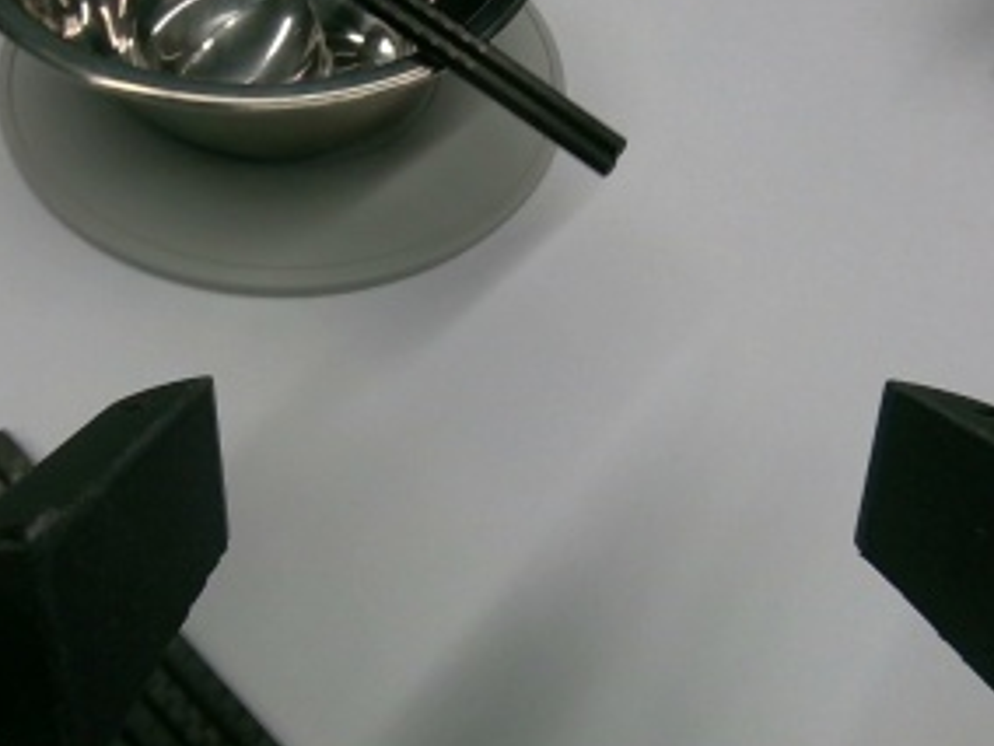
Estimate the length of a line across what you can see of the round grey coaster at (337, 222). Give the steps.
True span ≈ 13.4 cm
Edge pixels: (17, 162), (530, 195)
Span in pixels = √((530 − 17)² + (195 − 162)²) = 514 px
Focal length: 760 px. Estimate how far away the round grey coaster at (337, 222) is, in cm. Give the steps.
Distance from the camera = focal length × true span ÷ span in pixels = 760 × 13.4 ÷ 514 = 19.8 cm
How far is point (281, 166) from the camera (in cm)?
20.1
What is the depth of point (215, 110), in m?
0.151
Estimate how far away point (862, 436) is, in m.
0.190
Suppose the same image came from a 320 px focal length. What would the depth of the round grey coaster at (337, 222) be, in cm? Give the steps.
Distance from the camera = focal length × true span ÷ span in pixels = 320 × 13.4 ÷ 514 = 8.3 cm
